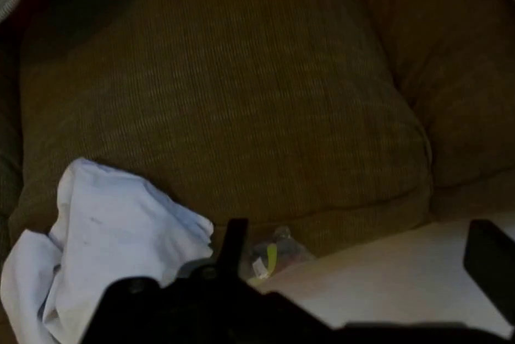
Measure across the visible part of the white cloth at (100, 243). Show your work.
Real span ≈ 21.7 cm
Opposite edges: (10, 320), (161, 192)
Span in the image = √((161 - 10)² + (320 - 192)²) = 198 px
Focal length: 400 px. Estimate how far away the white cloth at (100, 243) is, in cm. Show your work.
Depth = focal length · real span / span in the image = 400 · 21.7 / 198 = 43.8 cm
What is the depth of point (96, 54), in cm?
51.6
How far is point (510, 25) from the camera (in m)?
0.521
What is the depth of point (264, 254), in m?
0.509
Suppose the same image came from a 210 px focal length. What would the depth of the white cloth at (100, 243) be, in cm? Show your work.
Depth = focal length · real span / span in the image = 210 · 21.7 / 198 = 23.0 cm
